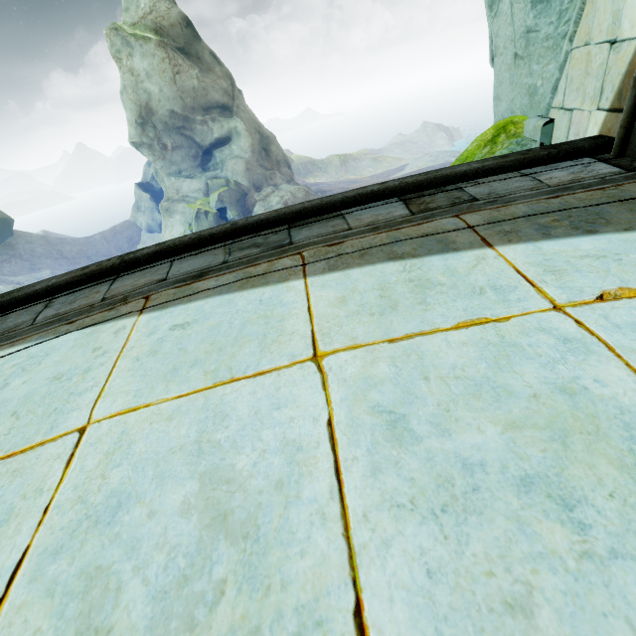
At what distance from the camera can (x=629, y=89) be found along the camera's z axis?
2094mm

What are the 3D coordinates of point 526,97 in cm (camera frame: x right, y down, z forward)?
(271, -287, 414)

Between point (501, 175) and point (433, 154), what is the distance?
64537 millimetres

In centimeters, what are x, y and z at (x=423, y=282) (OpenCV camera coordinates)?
(47, -16, 140)

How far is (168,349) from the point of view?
1.43 meters

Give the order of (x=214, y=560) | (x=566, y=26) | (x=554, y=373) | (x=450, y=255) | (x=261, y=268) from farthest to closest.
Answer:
(x=566, y=26)
(x=261, y=268)
(x=450, y=255)
(x=554, y=373)
(x=214, y=560)

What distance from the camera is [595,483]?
0.63 m

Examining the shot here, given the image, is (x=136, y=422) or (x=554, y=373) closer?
(x=554, y=373)

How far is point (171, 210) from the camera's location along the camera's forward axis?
3538 cm

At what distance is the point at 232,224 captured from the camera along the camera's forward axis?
2.73 metres

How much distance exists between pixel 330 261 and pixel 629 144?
2.15 meters

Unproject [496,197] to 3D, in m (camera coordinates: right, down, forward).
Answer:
(1.15, -0.78, 2.06)

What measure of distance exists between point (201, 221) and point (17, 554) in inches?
1315

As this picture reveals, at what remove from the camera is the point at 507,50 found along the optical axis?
4.28 m

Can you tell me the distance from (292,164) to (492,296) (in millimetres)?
71718

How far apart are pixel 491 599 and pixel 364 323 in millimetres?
856

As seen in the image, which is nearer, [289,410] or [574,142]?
[289,410]

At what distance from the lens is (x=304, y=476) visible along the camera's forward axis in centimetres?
78

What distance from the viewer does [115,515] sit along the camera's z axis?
0.81m

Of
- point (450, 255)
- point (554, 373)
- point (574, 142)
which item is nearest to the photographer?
point (554, 373)

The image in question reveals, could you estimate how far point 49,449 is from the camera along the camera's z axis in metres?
1.07

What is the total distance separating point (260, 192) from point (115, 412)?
3760 centimetres

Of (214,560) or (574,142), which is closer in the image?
(214,560)
